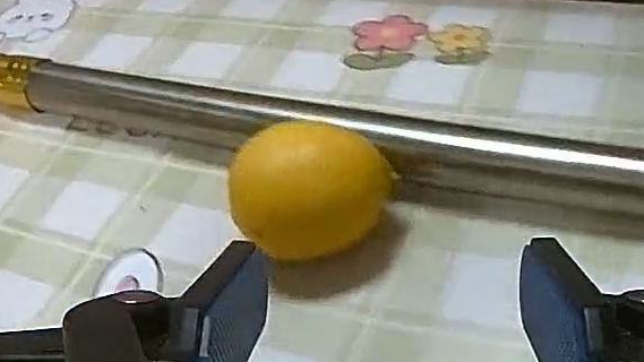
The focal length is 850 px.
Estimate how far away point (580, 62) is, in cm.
45.8
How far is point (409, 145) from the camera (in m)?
0.378
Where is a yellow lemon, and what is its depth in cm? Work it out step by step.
Location: (309, 186)
Edge pixels: (228, 190), (391, 190)
Size in the image = 391 - 228 = 163 px
Real size ≈ 6.8 cm
Distance = focal length · real size / size in the image = 850 · 6.8 / 163 = 35.5 cm
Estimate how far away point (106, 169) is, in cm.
43.3
